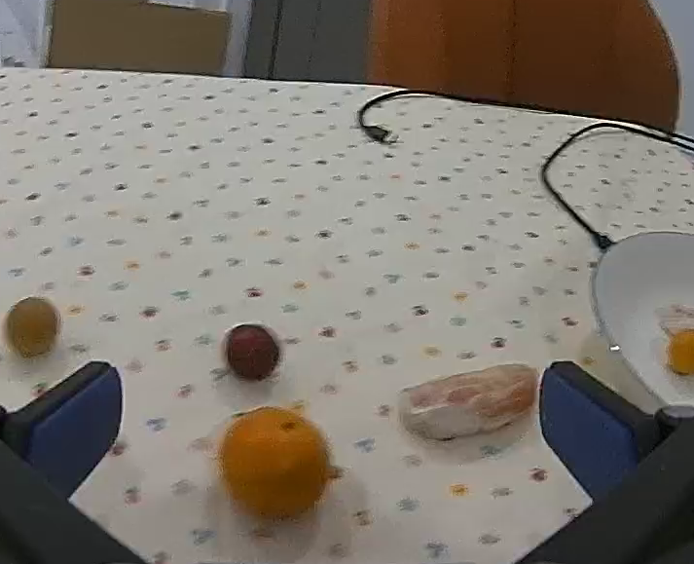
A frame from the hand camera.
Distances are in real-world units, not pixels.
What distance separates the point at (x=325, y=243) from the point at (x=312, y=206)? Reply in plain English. Somewhere around 3.9 centimetres.
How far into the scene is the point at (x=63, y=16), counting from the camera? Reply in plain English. It's roughly 158.3 centimetres from the lens.
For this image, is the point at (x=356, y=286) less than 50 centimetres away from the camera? yes
